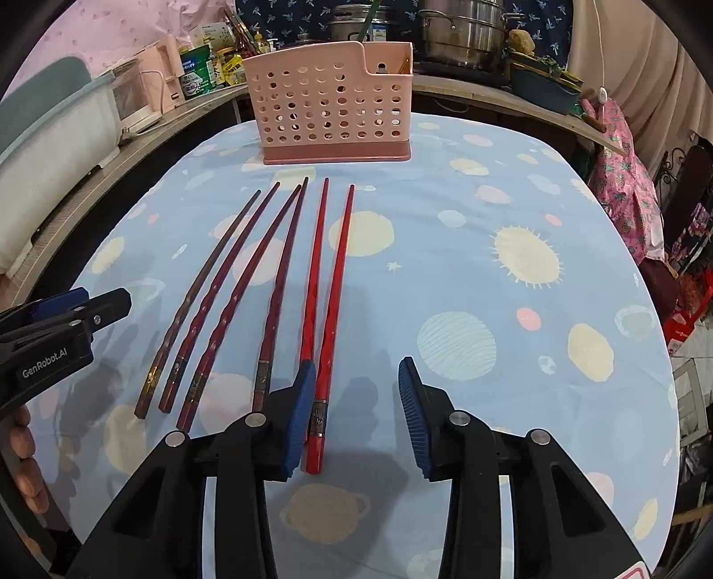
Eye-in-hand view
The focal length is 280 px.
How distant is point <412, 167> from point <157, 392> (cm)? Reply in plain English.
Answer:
The distance of point <157, 392> from point <412, 167> is about 32.0cm.
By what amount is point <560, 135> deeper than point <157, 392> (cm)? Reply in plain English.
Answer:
The camera's distance to point <560, 135> is greater than its distance to point <157, 392> by 40.2cm.
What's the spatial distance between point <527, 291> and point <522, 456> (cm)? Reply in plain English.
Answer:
Point <527, 291> and point <522, 456> sit about 14.7cm from each other.
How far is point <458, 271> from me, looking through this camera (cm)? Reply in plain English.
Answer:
Point <458, 271> appears at a camera distance of 18.9cm.
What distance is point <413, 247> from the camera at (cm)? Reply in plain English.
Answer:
The distance between the camera and point <413, 247> comes out to 20.5cm.
